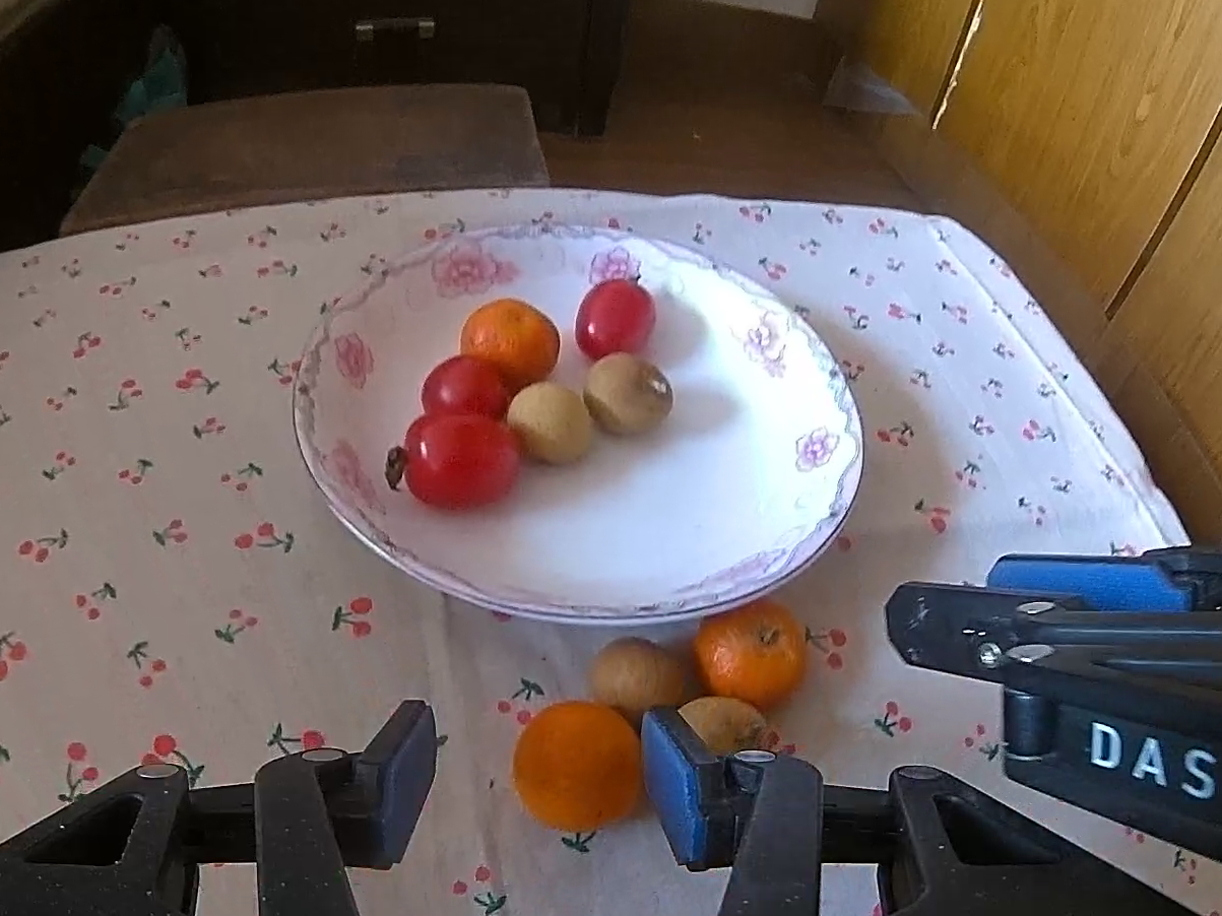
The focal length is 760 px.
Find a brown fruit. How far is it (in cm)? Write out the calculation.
Position in the image: (627, 393)
Endpoints: (584, 394), (672, 394)
Span in pixels = 672 − 584 = 88 px
True span ≈ 2.9 cm
Distance from the camera = focal length × true span / span in pixels = 760 × 2.9 / 88 = 25.0 cm
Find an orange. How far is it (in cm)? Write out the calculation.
Position in the image: (576, 760)
Endpoints: (576, 702), (576, 831)
Span in pixels = 831 − 702 = 129 px
True span ≈ 3.1 cm
Distance from the camera = focal length × true span / span in pixels = 760 × 3.1 / 129 = 18.3 cm
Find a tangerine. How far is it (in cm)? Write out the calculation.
Position in the image: (508, 334)
Endpoints: (472, 312), (552, 369)
Span in pixels = √((552 − 472)² + (369 − 312)²) = 98 px
True span ≈ 3.4 cm
Distance from the camera = focal length × true span / span in pixels = 760 × 3.4 / 98 = 26.4 cm
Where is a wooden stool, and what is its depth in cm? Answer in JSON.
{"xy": [401, 137], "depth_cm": 39.0}
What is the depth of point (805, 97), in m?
1.087
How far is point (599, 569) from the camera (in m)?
0.225
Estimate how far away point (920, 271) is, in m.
0.351
